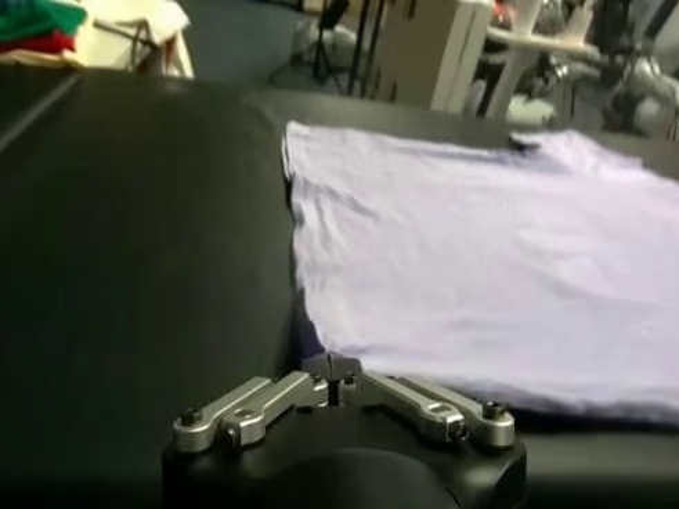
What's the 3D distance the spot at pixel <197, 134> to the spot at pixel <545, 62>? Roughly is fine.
approximately 233 cm
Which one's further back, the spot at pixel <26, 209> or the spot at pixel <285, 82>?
the spot at pixel <285, 82>
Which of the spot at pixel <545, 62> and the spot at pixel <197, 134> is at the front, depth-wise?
the spot at pixel <197, 134>
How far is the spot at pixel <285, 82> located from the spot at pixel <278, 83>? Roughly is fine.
approximately 8 cm
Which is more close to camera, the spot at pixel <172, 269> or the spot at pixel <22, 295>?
the spot at pixel <22, 295>
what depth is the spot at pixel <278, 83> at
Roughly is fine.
approximately 322 cm
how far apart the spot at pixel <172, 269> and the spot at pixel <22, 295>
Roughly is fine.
approximately 10 cm
